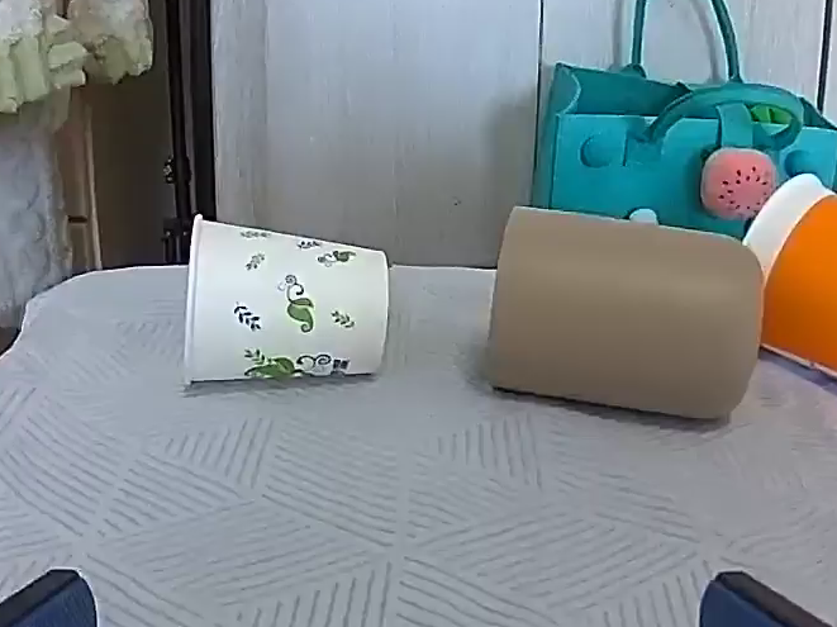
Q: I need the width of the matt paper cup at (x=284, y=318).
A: 8.2 cm or so.
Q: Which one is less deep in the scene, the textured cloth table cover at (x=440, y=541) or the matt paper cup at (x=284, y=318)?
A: The textured cloth table cover, I think.
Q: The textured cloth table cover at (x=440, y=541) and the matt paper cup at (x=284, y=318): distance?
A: They're about 11.9 cm apart.
